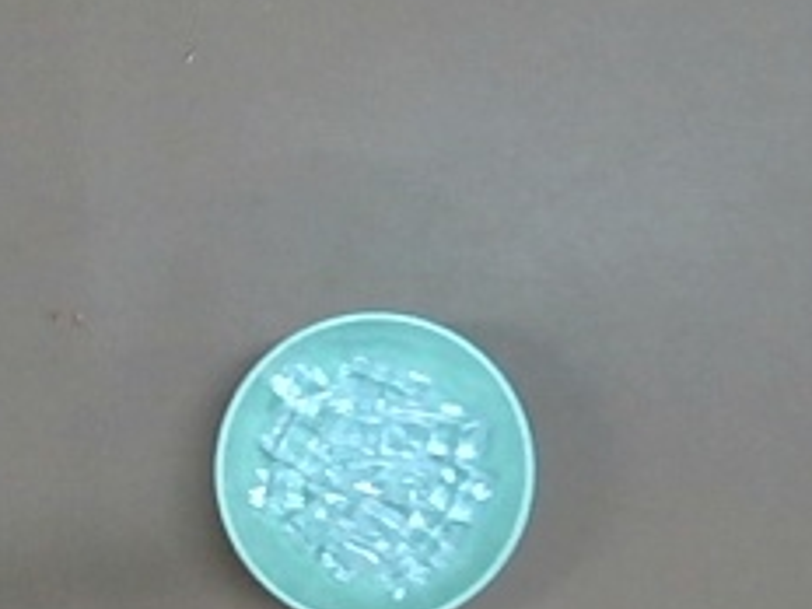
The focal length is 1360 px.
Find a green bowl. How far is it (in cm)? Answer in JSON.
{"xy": [425, 509], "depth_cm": 60.0}
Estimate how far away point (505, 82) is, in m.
0.624
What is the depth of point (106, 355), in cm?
61.8
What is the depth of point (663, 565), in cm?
63.2
